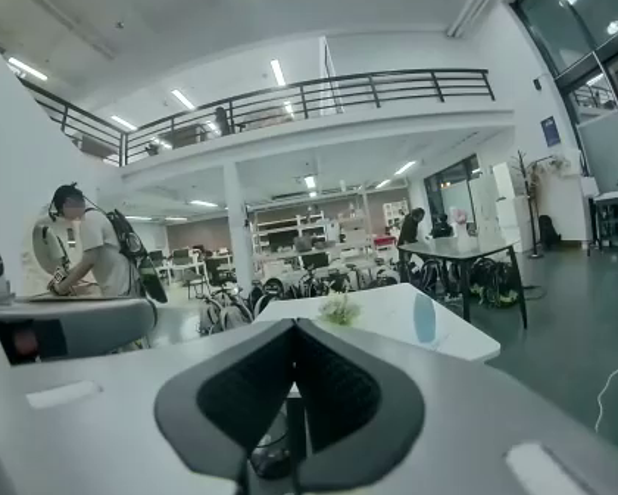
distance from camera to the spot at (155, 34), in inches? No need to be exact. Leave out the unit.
103

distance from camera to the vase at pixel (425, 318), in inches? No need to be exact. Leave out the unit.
21

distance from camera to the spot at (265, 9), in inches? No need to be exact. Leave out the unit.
104

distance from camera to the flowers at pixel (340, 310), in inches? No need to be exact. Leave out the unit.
28

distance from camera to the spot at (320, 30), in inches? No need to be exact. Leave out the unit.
118

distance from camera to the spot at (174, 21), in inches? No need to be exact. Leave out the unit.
98

